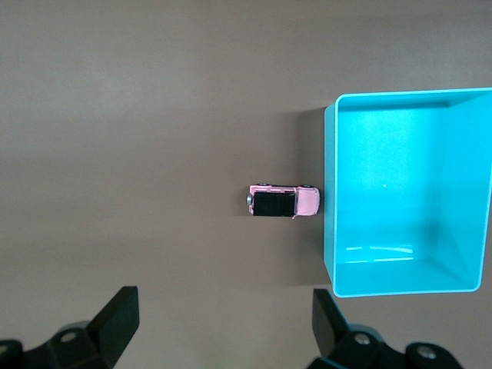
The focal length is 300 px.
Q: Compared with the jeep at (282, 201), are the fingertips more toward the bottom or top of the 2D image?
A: Bottom
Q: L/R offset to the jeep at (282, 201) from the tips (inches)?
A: Right 2.7 in
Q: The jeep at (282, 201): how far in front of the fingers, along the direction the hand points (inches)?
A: 12.6 in
